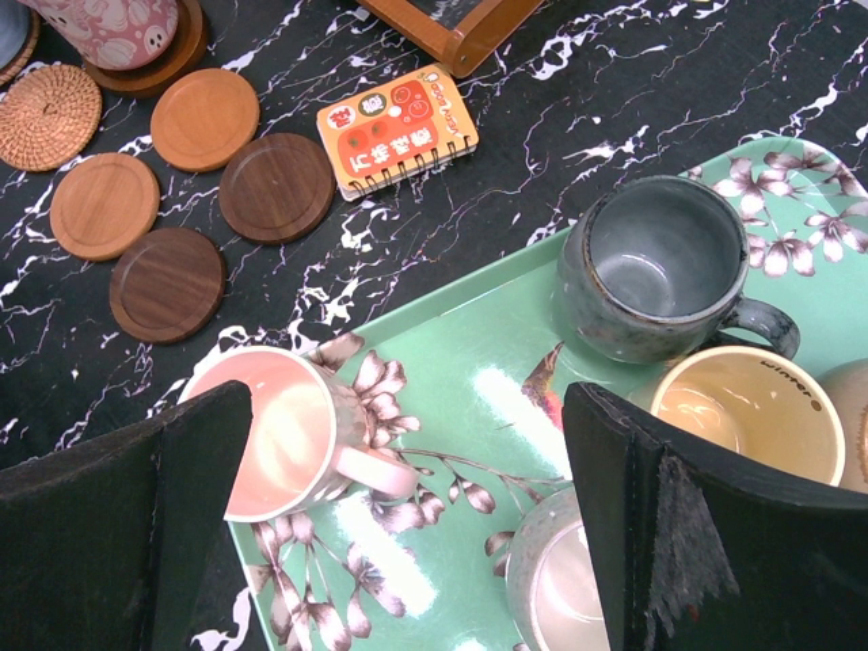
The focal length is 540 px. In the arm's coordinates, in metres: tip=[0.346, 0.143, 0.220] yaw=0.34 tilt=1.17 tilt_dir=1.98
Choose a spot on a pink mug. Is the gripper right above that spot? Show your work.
Pink mug: at (305, 450)
Where the gripper would land: (458, 442)
Offset right in the picture ≈ -0.098 m
Offset up in the picture ≈ -0.005 m
Picture right, in the arm's axes = (cos(yaw), sin(yaw)) = (cos(0.34), sin(0.34)) = (0.943, 0.333)
Picture up, in the arm's axes = (-sin(yaw), cos(yaw)) = (-0.333, 0.943)
Move = offset right · picture right + offset up · picture up = -0.098 · (0.943, 0.333) + (-0.005) · (-0.333, 0.943) = (-0.091, -0.037) m
Target = tip + move = (0.346, 0.143) + (-0.091, -0.037) = (0.255, 0.106) m
Length of the move = √((-0.091)² + (-0.037)²) = 0.098 m
Lined up (within 0.02 m)? 0.098 ≥ 0.02, so no
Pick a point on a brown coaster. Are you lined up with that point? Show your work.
Brown coaster: at (170, 277)
Where the gripper would land: (458, 442)
Offset right in the picture ≈ -0.211 m
Offset up in the picture ≈ 0.121 m
Picture right, in the arm's axes = (cos(yaw), sin(yaw)) = (cos(0.34), sin(0.34)) = (0.943, 0.333)
Picture up, in the arm's axes = (-sin(yaw), cos(yaw)) = (-0.333, 0.943)
Move = offset right · picture right + offset up · picture up = -0.211 · (0.943, 0.333) + 0.121 · (-0.333, 0.943) = (-0.239, 0.044) m
Target = tip + move = (0.346, 0.143) + (-0.239, 0.044) = (0.107, 0.187) m
Length of the move = √((-0.239)² + 0.044²) = 0.243 m
Lined up (within 0.02 m)? 0.243 ≥ 0.02, so no
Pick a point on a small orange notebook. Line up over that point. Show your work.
Small orange notebook: at (408, 125)
Where the gripper would land: (458, 442)
Offset right in the picture ≈ -0.032 m
Offset up in the picture ≈ 0.225 m
Picture right, in the arm's axes = (cos(yaw), sin(yaw)) = (cos(0.34), sin(0.34)) = (0.943, 0.333)
Picture up, in the arm's axes = (-sin(yaw), cos(yaw)) = (-0.333, 0.943)
Move = offset right · picture right + offset up · picture up = -0.032 · (0.943, 0.333) + 0.225 · (-0.333, 0.943) = (-0.105, 0.202) m
Target = tip + move = (0.346, 0.143) + (-0.105, 0.202) = (0.241, 0.345) m
Length of the move = √((-0.105)² + 0.202²) = 0.228 m
Lined up before the move (within 0.02 m)? 0.228 ≥ 0.02, so no
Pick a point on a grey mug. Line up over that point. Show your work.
Grey mug: at (653, 263)
Where the gripper would land: (458, 442)
Offset right in the picture ≈ 0.129 m
Offset up in the picture ≈ 0.112 m
Picture right, in the arm's axes = (cos(yaw), sin(yaw)) = (cos(0.34), sin(0.34)) = (0.943, 0.333)
Picture up, in the arm's axes = (-sin(yaw), cos(yaw)) = (-0.333, 0.943)
Move = offset right · picture right + offset up · picture up = 0.129 · (0.943, 0.333) + 0.112 · (-0.333, 0.943) = (0.084, 0.149) m
Target = tip + move = (0.346, 0.143) + (0.084, 0.149) = (0.430, 0.292) m
Length of the move = √(0.084² + 0.149²) = 0.171 m
Lined up before the move (within 0.02 m)? 0.171 ≥ 0.02, so no
